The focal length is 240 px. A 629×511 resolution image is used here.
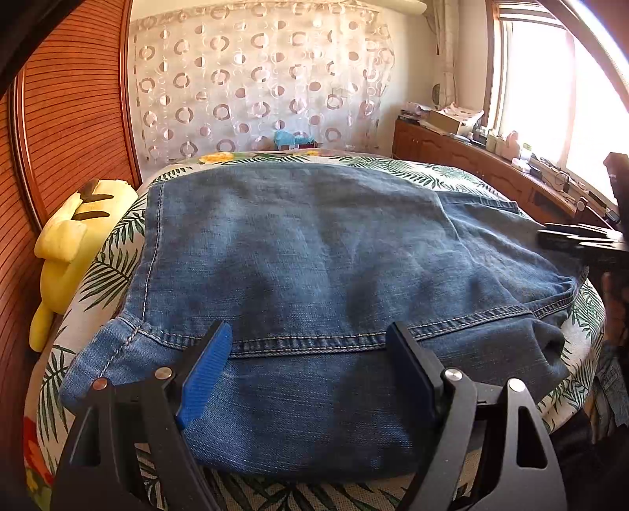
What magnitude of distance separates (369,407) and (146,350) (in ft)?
0.359

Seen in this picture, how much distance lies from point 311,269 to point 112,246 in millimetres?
212

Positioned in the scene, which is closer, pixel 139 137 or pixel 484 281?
pixel 484 281

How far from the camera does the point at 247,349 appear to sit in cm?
11.1

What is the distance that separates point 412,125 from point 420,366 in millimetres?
2247

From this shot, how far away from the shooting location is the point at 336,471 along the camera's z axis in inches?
2.74

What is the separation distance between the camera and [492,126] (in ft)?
4.242

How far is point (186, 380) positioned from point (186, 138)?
2188 millimetres

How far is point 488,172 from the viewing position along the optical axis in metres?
1.127

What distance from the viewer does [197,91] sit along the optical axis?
1433mm

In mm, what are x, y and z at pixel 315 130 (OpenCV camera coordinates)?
(56, -1154, 1893)

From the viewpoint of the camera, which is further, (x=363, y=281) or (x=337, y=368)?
(x=363, y=281)

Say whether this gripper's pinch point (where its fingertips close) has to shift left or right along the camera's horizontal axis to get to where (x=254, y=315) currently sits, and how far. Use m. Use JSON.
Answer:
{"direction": "left", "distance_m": 0.028}

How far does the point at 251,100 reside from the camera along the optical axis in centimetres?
161.2

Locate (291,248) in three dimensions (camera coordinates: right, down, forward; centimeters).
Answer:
(-1.1, -0.9, 15.3)

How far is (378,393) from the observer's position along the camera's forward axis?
9.5 centimetres

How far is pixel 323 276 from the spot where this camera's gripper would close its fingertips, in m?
0.031

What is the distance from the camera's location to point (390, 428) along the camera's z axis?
0.081 m

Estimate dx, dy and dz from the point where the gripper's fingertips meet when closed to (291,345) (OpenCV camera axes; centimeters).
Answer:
(-0.8, 0.5, -1.8)

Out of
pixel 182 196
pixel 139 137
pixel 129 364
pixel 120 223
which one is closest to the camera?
pixel 129 364

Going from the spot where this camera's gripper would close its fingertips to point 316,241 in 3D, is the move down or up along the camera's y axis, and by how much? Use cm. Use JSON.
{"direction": "up", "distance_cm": 5.0}

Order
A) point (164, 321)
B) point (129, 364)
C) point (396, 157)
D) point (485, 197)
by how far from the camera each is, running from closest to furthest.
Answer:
point (129, 364) → point (164, 321) → point (485, 197) → point (396, 157)

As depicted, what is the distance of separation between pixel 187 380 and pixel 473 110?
2.328 metres

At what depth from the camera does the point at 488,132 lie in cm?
128.4

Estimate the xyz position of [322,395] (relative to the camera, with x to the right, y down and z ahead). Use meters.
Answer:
(0.006, 0.058, 0.095)

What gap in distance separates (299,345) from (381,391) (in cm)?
4.5

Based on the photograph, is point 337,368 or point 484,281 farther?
point 484,281
